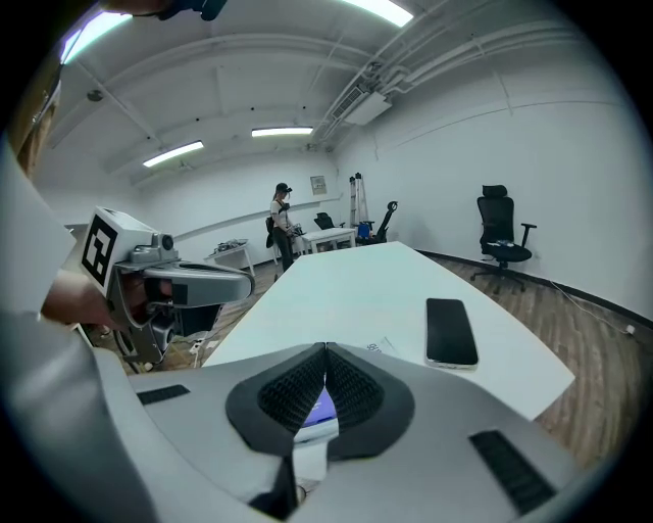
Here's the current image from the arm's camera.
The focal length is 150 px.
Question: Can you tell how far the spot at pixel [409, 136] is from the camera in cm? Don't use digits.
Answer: Two hundred six centimetres.

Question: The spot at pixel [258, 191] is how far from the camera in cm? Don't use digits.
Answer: Three hundred sixty-four centimetres.

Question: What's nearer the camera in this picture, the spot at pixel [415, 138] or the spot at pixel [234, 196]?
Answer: The spot at pixel [415, 138].

